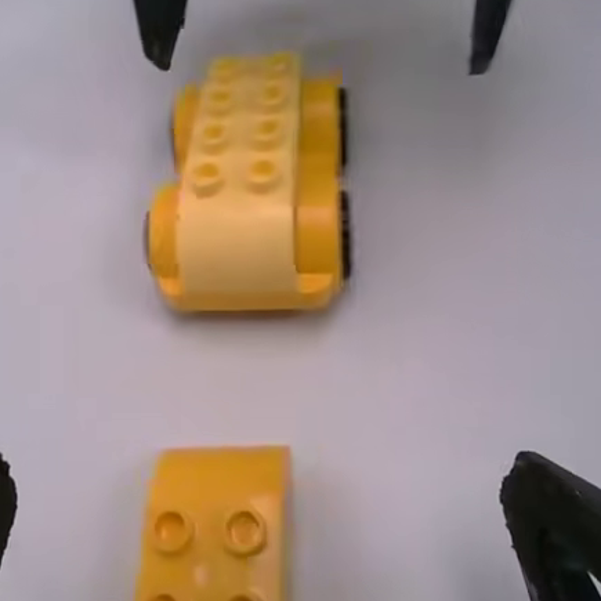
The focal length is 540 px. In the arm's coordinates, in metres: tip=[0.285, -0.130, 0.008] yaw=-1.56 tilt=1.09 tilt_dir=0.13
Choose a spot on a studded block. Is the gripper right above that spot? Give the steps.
Studded block: pixel (213, 532)
Going straight down, the gripper lands at: (283, 518)
Offset right in the image ≈ -0.015 m
Offset up in the image ≈ -0.003 m
Image right, in the arm's axes = (cos(yaw), sin(yaw)) = (cos(-1.56), sin(-1.56)) = (0.011, -1.000)
Image up, in the arm's axes = (-sin(yaw), cos(yaw)) = (1.000, 0.011)
Move = offset right × image right + offset up × image up = -0.015 × (0.011, -1.000) + (-0.003) × (1.000, 0.011) = (-0.003, 0.015) m
Goal = tip + move = (0.285, -0.130) + (-0.003, 0.015) = (0.282, -0.115) m
Distance to move = √((-0.003)² + 0.015²) = 0.015 m
Lined up (within 0.02 m)? 0.015 < 0.02, so yes
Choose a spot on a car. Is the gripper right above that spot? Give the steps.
Car: pixel (242, 202)
Going straight down, the gripper lands at: (283, 518)
Offset right in the image ≈ -0.004 m
Offset up in the image ≈ 0.075 m
Image right, in the arm's axes = (cos(yaw), sin(yaw)) = (cos(-1.56), sin(-1.56)) = (0.011, -1.000)
Image up, in the arm's axes = (-sin(yaw), cos(yaw)) = (1.000, 0.011)
Move = offset right × image right + offset up × image up = -0.004 × (0.011, -1.000) + 0.075 × (1.000, 0.011) = (0.075, 0.005) m
Goal = tip + move = (0.285, -0.130) + (0.075, 0.005) = (0.360, -0.125) m
Distance to move = √(0.075² + 0.005²) = 0.075 m
Lined up (within 0.02 m)? 0.075 ≥ 0.02, so no
